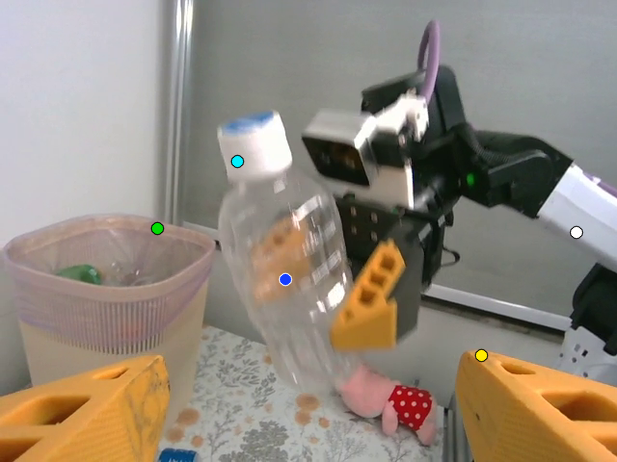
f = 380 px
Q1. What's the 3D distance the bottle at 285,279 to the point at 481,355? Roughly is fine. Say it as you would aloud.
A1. five inches

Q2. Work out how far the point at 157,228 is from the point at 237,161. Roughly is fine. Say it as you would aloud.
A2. twenty-two inches

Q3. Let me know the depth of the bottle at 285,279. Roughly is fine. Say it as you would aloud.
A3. seven inches

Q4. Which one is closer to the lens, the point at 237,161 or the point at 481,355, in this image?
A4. the point at 481,355

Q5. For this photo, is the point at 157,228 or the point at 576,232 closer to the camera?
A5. the point at 576,232

